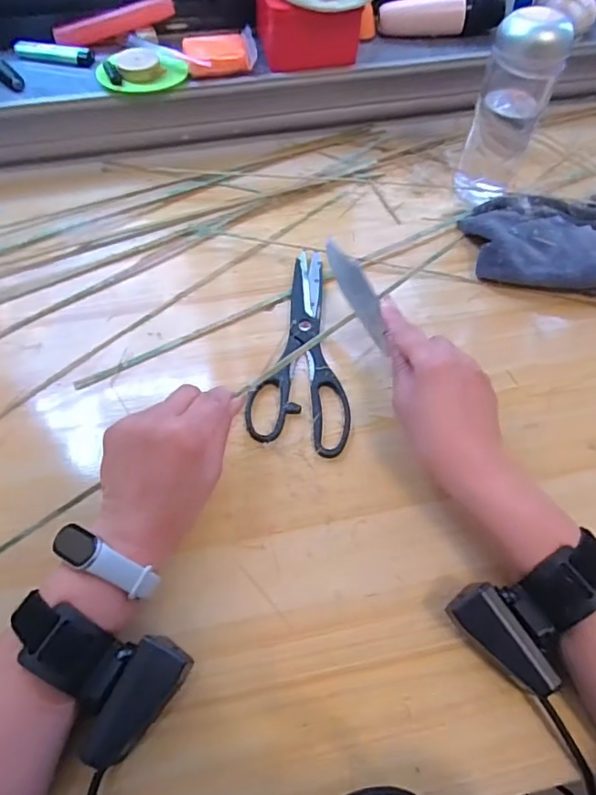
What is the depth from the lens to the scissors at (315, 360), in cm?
47.1
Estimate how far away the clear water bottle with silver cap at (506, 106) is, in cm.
50.1
